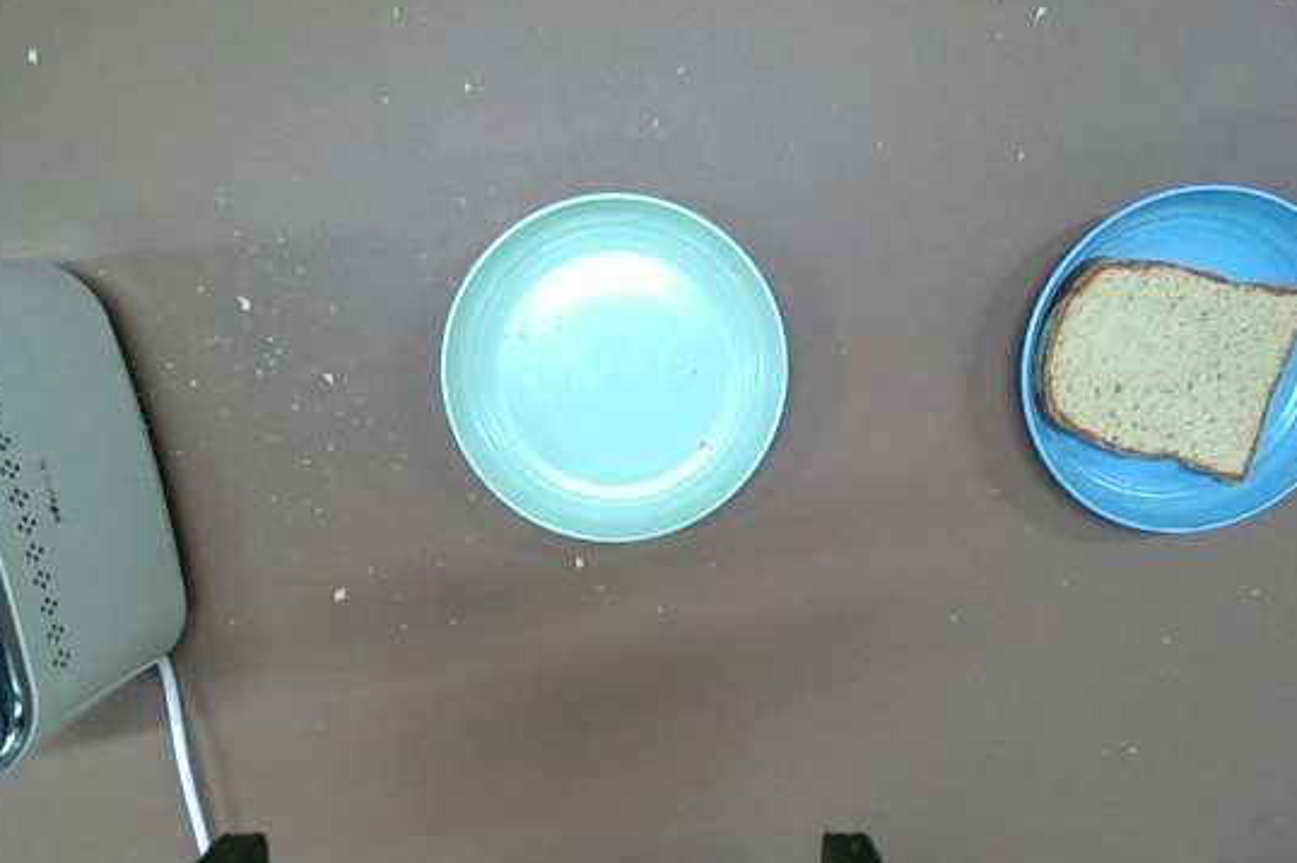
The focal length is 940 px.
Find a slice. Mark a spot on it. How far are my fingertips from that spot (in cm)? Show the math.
Where the fingertips would meet: pixel (549, 852), depth ≈ 16.4 cm
Slice: pixel (1165, 357), depth ≈ 53.0 cm
Ahead = object depth - fingertip depth = 53.0 - 16.4 = 36.6 cm
Right of the fingertips ≈ 32.9 cm
Down from the fingertips ≈ -14.3 cm
Total distance = √(ahead² + right² + down²) = √(36.6² + 32.9² + (-14.3)²) = 51.2 cm
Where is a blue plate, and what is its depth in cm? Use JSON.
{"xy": [1245, 235], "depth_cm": 53.8}
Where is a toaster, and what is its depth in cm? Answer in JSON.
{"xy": [3, 548], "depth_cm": 40.7}
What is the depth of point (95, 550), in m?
0.472
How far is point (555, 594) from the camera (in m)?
0.580
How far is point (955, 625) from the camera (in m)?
0.582
